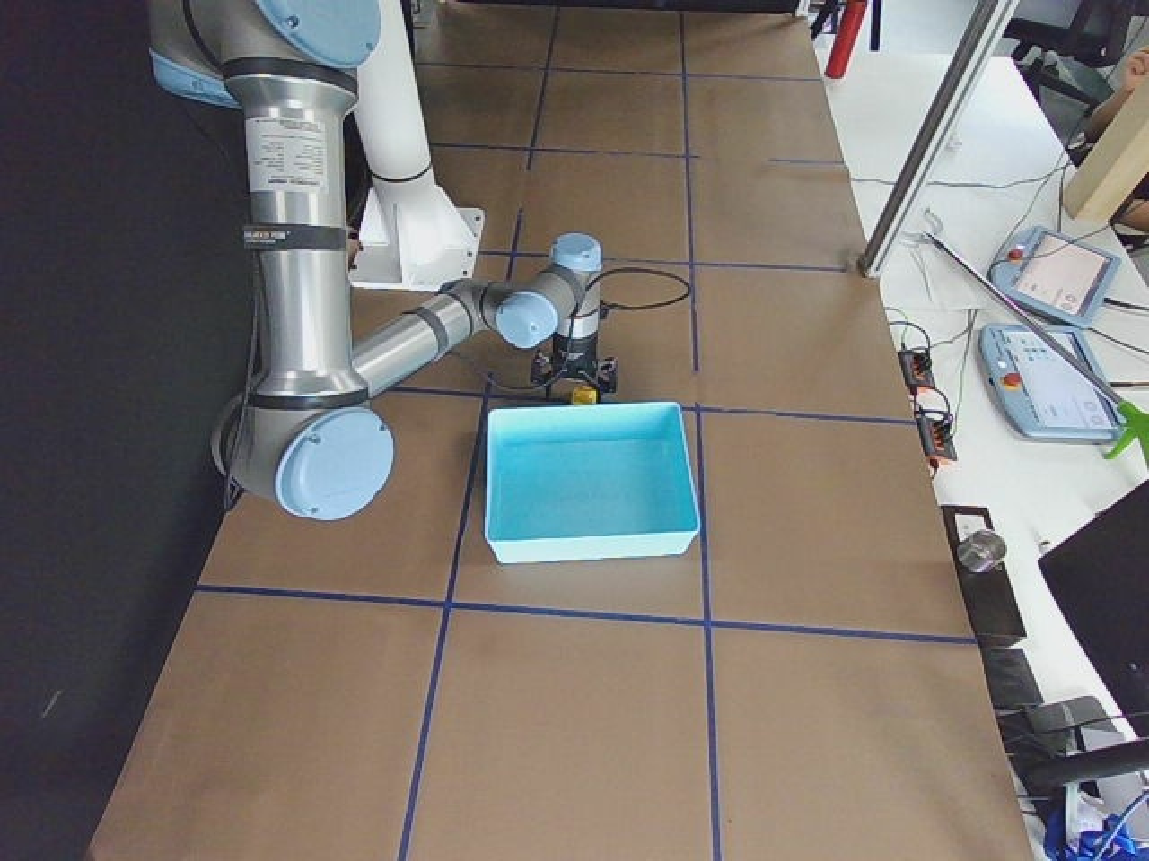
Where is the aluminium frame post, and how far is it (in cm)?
(986, 27), 101.5 cm
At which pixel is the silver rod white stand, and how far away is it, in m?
(1131, 422), 1.251 m
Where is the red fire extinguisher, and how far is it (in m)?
(837, 63), 2.094 m
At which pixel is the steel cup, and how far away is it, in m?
(981, 551), 1.086 m
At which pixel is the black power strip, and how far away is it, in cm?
(934, 429), 128.7 cm
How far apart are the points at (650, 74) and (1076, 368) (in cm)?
134.8
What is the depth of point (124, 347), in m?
0.96
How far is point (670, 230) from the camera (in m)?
1.53
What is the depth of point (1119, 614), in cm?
87.0
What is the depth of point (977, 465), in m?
1.29
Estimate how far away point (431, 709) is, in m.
0.94
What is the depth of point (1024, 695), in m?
1.02
